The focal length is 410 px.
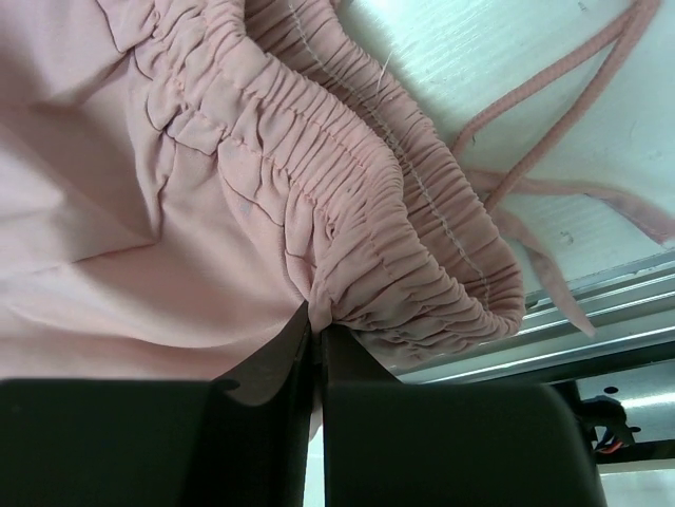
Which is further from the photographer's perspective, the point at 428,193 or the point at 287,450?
the point at 428,193

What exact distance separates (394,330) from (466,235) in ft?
0.139

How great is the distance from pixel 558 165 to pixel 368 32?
0.081 meters

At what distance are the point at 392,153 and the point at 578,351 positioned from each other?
157 mm

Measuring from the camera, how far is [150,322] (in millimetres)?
185

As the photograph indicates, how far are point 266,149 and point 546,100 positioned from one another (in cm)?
9.5

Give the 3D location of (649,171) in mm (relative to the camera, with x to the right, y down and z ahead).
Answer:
(109, -31, 142)

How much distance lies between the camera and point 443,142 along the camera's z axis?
5.91 inches

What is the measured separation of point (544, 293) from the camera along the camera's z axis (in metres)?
0.188

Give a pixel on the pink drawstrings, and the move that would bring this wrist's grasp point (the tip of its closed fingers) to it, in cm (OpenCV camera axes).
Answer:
[548,138], offset (8.0, -5.9, -0.7)

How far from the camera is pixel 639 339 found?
0.197m

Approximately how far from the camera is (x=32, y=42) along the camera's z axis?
5.87 inches

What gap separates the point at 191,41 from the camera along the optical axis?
131mm

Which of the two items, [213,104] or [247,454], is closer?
[247,454]

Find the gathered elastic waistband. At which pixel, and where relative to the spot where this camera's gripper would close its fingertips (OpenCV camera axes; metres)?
(348,211), offset (0.010, -0.032, -0.020)

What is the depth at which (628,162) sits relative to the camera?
0.142 meters

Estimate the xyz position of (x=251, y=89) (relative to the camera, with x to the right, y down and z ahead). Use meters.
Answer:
(-0.028, -0.055, 0.132)

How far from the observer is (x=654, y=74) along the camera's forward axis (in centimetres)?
12.4

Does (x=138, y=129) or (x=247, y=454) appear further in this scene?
(x=138, y=129)
